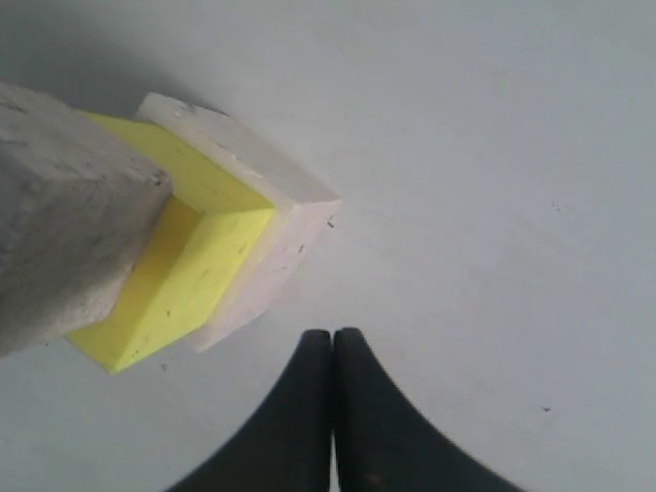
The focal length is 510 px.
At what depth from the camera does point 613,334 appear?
0.816 ft

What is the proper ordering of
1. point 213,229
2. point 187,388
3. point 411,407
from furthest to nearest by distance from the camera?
1. point 187,388
2. point 213,229
3. point 411,407

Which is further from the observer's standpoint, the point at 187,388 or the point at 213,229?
the point at 187,388

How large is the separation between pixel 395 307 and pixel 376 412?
0.643 feet

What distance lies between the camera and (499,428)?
26.8 centimetres

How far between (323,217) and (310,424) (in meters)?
0.20

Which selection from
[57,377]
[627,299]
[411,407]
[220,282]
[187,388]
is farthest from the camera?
[57,377]

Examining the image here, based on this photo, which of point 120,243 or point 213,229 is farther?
point 213,229

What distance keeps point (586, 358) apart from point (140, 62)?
11.49 inches

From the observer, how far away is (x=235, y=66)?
0.942 ft

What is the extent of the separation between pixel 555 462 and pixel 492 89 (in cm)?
18.7

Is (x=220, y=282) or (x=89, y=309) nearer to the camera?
(x=89, y=309)

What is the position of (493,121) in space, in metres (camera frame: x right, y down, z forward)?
(0.082, -0.062, 0.253)

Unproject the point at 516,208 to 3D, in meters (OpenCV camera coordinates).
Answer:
(0.093, -0.019, 0.255)

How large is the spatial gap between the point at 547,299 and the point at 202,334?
0.17m

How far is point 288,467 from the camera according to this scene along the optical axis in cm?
6.7

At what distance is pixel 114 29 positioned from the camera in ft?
1.00

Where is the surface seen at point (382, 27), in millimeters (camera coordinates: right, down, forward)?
(28, -113, 263)

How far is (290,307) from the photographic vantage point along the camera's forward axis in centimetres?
29.4

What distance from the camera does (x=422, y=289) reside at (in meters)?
0.27

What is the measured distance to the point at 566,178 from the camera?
247 millimetres

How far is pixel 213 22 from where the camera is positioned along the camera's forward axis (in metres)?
0.29

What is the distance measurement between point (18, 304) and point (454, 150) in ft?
0.67
